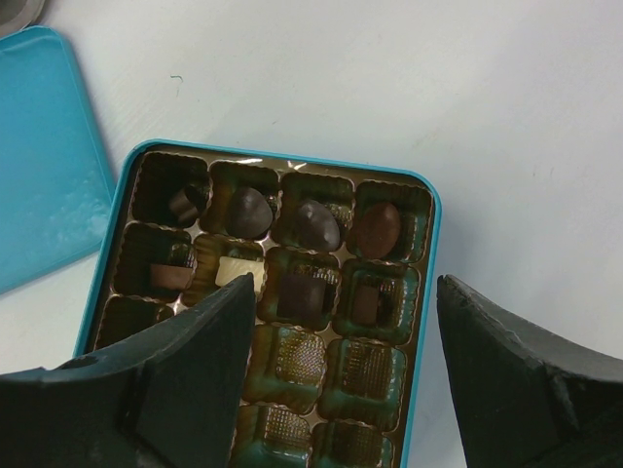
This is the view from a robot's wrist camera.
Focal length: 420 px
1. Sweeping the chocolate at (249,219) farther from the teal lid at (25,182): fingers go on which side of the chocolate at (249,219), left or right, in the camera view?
Left
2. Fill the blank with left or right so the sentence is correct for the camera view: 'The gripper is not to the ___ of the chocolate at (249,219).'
Left
